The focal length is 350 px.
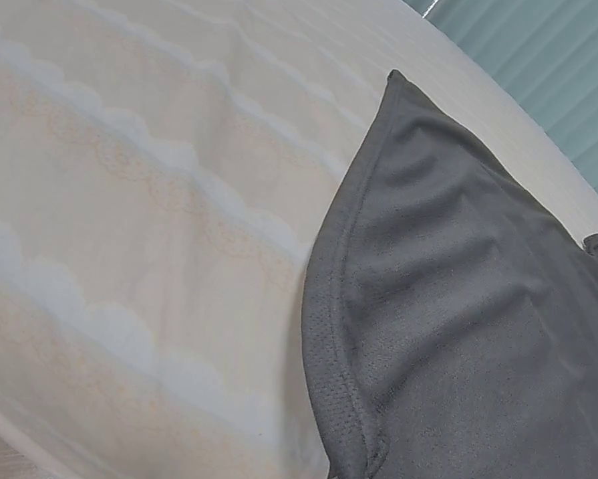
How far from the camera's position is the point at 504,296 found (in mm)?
209

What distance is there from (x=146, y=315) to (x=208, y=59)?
17.6 centimetres

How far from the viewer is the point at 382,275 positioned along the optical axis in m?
0.166

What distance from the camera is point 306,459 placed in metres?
0.110

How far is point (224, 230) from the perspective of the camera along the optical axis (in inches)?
5.75

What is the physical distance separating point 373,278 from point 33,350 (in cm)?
14.3

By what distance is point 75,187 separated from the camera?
0.415ft

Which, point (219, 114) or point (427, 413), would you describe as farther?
point (219, 114)

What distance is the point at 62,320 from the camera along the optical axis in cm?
10.5

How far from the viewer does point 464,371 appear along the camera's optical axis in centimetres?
15.6

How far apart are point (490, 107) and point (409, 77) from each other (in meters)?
0.330

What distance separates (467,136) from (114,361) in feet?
1.163

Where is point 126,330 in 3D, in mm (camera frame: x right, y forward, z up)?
(-59, 109, -28)

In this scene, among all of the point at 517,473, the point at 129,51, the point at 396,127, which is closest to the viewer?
the point at 517,473

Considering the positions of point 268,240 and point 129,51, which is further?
point 129,51

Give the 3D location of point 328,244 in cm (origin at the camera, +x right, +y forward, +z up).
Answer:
(1.3, 16.1, -0.2)

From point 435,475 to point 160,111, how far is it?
21.3 centimetres

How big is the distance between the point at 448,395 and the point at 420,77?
0.446 m

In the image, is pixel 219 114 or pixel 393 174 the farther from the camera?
pixel 393 174

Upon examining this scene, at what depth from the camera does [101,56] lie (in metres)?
0.176

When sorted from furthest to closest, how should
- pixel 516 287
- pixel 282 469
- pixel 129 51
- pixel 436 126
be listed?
pixel 436 126 > pixel 516 287 > pixel 129 51 > pixel 282 469

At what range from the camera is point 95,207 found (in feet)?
0.412

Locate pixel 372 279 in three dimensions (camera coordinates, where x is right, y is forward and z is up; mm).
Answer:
(35, 161, -18)
